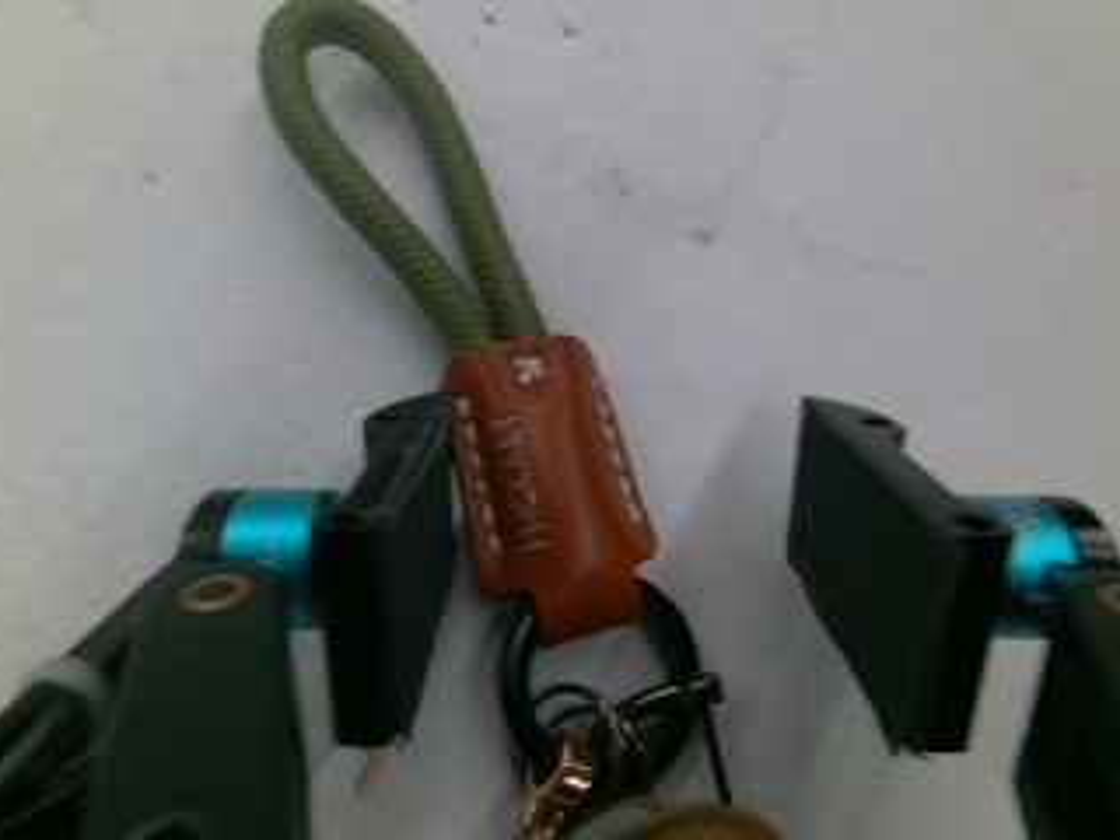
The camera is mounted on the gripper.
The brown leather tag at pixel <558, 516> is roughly 0.9 inches across.
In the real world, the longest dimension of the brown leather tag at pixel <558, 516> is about 1.6 inches.
